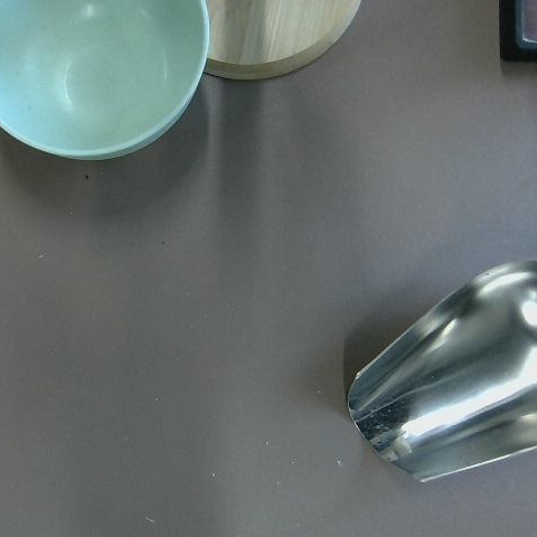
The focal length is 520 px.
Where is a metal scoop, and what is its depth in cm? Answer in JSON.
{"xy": [467, 369], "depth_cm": 29.3}
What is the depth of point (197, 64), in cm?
28.4
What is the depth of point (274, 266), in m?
0.325
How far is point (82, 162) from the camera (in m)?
0.337
